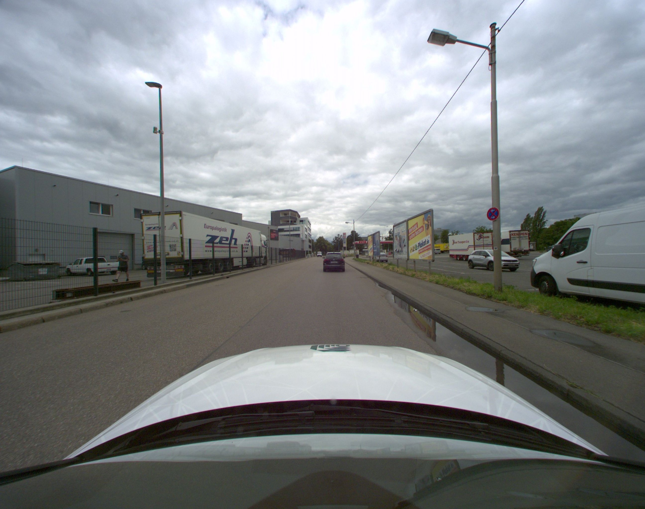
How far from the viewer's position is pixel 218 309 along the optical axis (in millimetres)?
6693

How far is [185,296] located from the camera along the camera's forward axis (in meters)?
8.79

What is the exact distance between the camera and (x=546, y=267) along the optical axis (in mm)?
7462

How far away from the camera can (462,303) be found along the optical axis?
6386 millimetres

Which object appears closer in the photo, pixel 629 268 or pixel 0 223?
pixel 629 268

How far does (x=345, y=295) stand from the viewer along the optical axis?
8.72 m

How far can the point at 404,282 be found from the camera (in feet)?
35.9

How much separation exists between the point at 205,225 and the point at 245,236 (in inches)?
262

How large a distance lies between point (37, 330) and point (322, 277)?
11699 millimetres

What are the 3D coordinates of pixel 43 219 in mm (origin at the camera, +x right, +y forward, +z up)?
(-26925, 22958, 3136)

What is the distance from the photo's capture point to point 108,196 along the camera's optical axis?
2774 centimetres

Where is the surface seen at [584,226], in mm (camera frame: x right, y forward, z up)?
(6857, 6435, 706)

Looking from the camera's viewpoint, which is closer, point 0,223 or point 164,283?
point 164,283

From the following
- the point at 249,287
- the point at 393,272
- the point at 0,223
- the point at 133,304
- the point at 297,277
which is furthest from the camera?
the point at 0,223

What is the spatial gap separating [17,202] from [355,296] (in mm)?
31904

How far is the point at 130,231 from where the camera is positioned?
29673 millimetres

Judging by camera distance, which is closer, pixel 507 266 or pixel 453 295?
pixel 453 295

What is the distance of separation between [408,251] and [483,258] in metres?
7.13

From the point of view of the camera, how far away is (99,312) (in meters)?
6.45

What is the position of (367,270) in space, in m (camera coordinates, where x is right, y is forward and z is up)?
(3.23, 19.35, -1.36)

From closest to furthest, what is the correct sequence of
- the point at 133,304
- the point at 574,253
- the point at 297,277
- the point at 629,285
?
the point at 629,285
the point at 574,253
the point at 133,304
the point at 297,277

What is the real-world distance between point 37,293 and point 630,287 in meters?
18.9

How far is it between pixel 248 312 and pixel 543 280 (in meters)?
9.07
